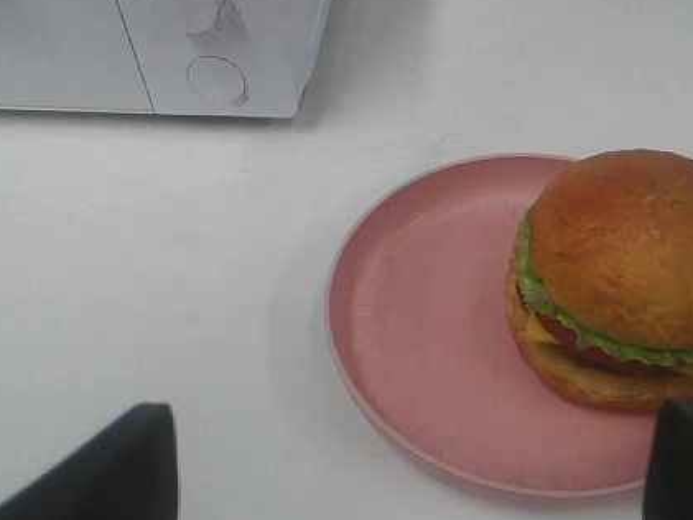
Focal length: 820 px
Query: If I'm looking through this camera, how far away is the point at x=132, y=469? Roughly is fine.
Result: 10 cm
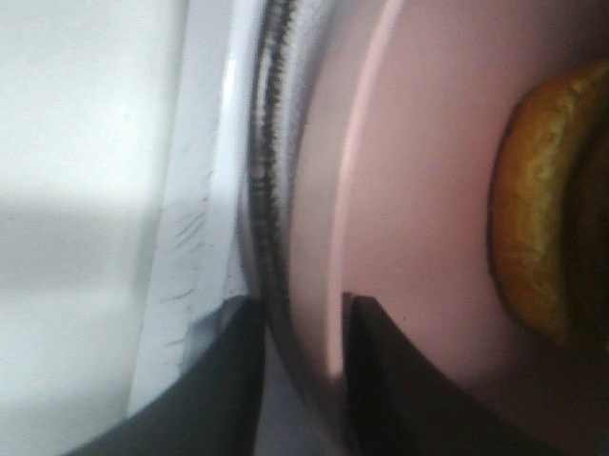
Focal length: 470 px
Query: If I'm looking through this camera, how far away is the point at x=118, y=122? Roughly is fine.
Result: 15 cm
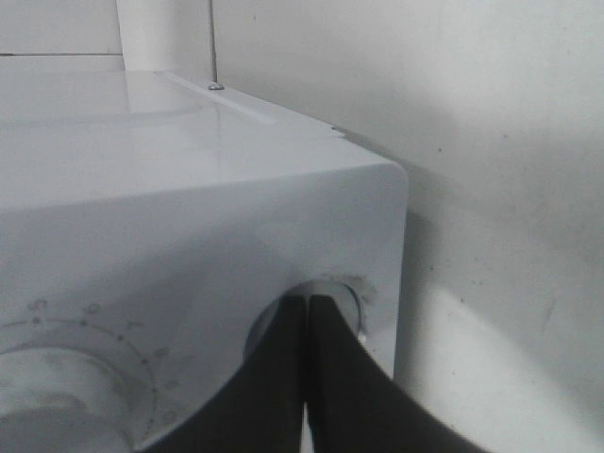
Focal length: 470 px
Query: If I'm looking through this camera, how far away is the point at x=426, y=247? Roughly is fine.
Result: 15 cm
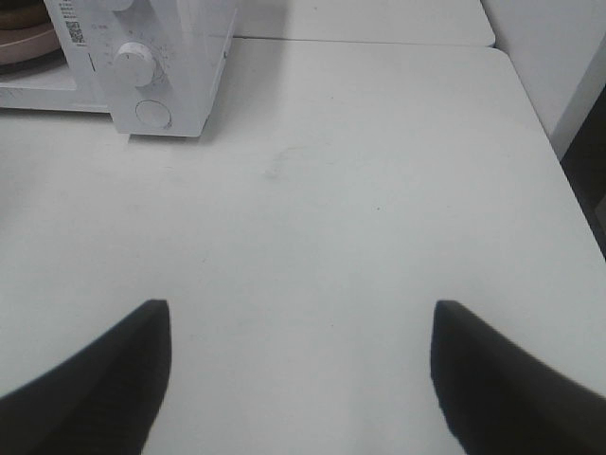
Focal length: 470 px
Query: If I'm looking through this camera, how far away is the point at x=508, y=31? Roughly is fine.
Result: 69 cm
